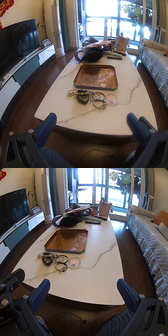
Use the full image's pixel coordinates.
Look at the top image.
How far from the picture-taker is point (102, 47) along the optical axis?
1.00 m

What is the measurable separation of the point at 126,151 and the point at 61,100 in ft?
2.15

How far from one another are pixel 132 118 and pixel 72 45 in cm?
250.7

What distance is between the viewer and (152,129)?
0.05 m

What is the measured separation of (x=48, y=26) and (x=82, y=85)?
1.85m

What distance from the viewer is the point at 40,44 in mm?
1410

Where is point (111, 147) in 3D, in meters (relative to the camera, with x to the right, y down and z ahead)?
(0.210, 0.510, 0.500)

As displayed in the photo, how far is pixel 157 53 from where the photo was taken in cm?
97.7

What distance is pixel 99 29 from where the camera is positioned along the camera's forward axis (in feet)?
10.02

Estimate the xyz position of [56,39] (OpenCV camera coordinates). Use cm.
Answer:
(-66.8, -105.9, 169.8)

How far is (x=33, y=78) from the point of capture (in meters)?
1.36

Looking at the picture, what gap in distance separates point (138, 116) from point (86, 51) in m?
0.75

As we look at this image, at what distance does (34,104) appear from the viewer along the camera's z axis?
918mm

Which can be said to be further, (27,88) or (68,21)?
(68,21)

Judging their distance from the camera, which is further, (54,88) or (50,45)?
(50,45)

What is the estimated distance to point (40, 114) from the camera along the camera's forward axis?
349mm

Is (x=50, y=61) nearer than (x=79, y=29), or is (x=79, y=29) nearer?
(x=50, y=61)
